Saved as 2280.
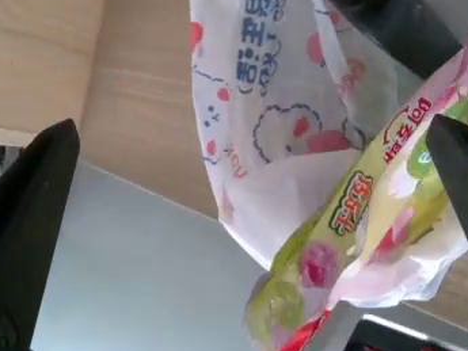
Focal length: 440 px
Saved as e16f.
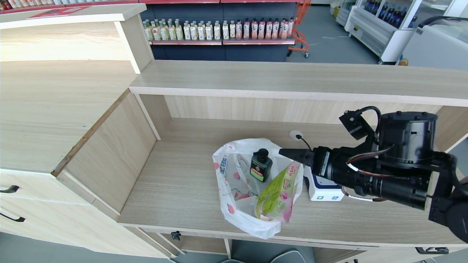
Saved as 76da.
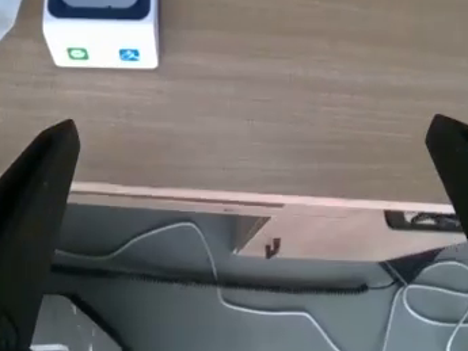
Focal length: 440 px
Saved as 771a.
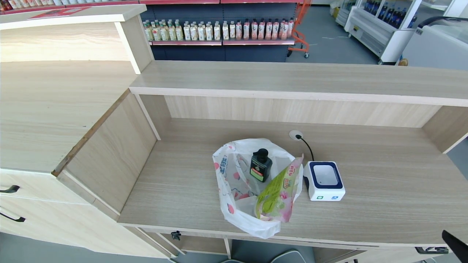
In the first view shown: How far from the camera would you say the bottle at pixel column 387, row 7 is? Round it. Roughly 25 cm from the viewpoint.
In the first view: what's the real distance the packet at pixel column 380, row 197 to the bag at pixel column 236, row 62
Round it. Straight line: 23 cm.
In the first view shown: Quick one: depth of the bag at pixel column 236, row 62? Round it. Its depth is about 40 cm.
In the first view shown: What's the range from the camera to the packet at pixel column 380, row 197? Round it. It's 20 cm away.
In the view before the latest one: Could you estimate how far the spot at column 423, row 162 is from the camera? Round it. Estimated at 42 cm.
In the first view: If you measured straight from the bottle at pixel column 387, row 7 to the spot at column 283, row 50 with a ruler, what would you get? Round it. Roughly 15 cm.
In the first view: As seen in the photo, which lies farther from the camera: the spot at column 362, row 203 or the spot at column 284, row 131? The spot at column 284, row 131, it's more distant.
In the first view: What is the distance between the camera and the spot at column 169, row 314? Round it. It's roughly 142 cm from the lens.
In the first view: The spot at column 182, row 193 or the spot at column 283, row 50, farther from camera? The spot at column 182, row 193, I'd say.
